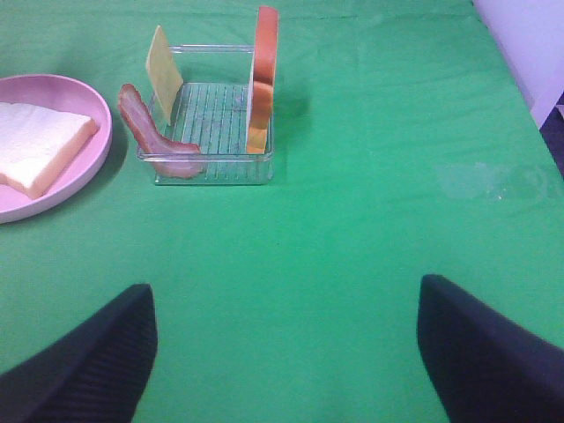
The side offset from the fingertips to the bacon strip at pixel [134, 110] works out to 13.4 centimeters left.
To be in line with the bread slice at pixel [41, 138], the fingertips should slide 24.2 centimeters left.
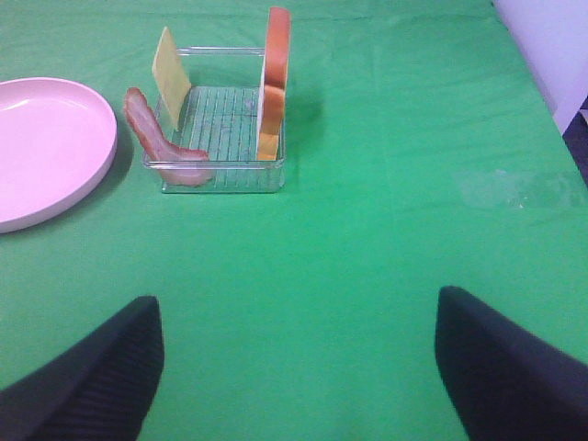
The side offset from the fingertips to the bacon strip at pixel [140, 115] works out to 13.4 centimeters left.
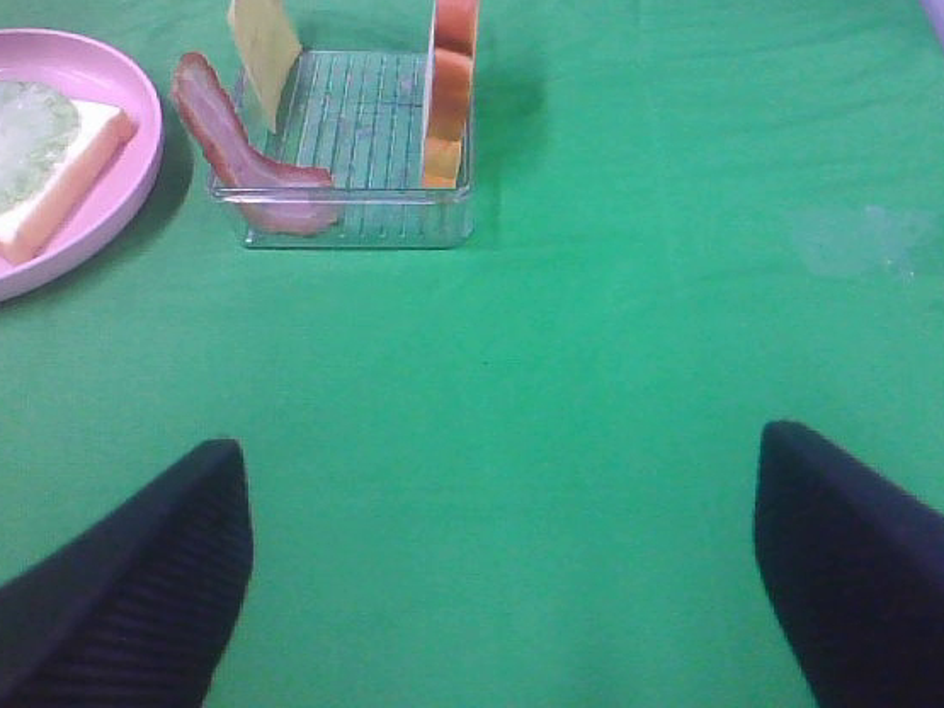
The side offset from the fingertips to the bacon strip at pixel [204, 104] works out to 13.6 centimeters left.
